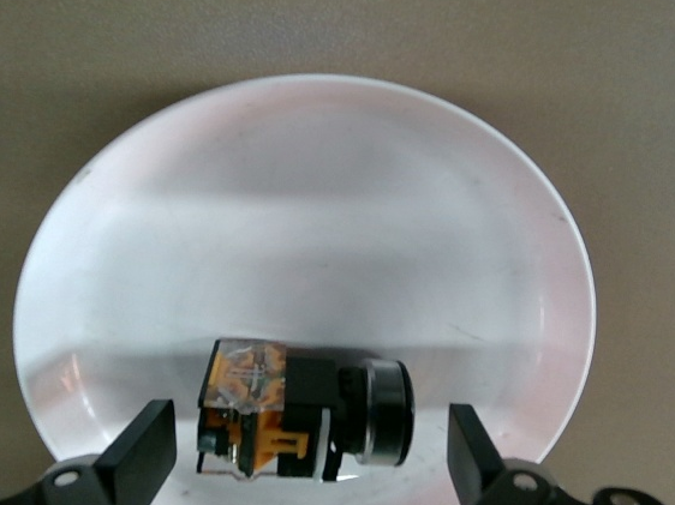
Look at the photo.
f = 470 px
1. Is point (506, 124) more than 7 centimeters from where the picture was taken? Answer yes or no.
Yes
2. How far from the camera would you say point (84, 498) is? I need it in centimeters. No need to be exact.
Depth: 10 centimeters.
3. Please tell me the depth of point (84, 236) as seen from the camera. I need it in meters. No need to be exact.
Looks like 0.14 meters.
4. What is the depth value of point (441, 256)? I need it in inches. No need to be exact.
6 inches, roughly.
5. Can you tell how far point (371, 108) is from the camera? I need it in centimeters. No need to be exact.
Depth: 13 centimeters.
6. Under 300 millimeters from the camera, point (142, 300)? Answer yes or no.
Yes
